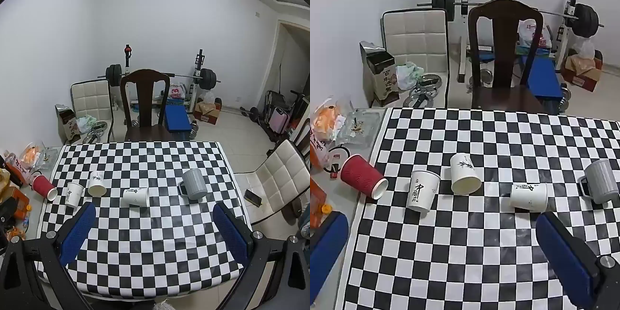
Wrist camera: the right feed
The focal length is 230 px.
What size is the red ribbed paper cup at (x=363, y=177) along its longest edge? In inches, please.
5.0 inches
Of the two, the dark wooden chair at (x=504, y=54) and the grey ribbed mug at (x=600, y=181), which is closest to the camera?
the grey ribbed mug
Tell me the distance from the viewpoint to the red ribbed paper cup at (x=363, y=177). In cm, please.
52.9 centimetres
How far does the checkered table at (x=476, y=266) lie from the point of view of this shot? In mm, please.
448 millimetres
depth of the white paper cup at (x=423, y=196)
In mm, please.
507 millimetres
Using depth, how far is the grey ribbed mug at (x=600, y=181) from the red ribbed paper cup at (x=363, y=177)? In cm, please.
60.0 centimetres
